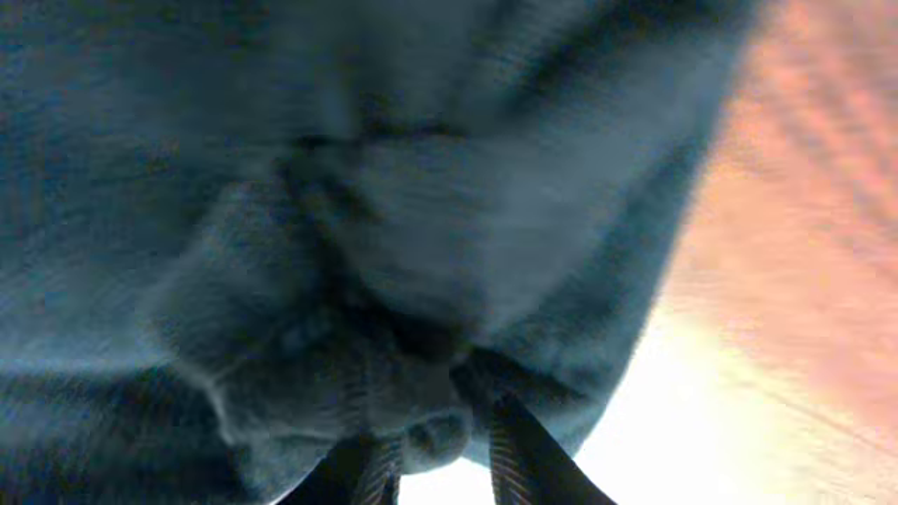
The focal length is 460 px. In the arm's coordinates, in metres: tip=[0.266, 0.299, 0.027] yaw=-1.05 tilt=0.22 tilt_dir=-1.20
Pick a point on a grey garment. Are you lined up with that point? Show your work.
Grey garment: pixel (515, 114)
Going straight down, the gripper lands at: (416, 320)
Error right in the picture ~ 0.024 m
Error up in the picture ~ 0.054 m
Picture right, in the arm's axes = (cos(yaw), sin(yaw)) = (cos(-1.05), sin(-1.05)) = (0.498, -0.867)
Picture up, in the arm's axes = (-sin(yaw), cos(yaw)) = (0.867, 0.498)
Move = error right * picture right + error up * picture up = 0.024 * (0.498, -0.867) + 0.054 * (0.867, 0.498) = (0.059, 0.006) m
New position = tip + move = (0.266, 0.299) + (0.059, 0.006) = (0.325, 0.305) m
Length of the move = sqrt(0.059**2 + 0.006**2) = 0.059 m
Lined up (within 0.02 m)? 0.059 >= 0.02, so no
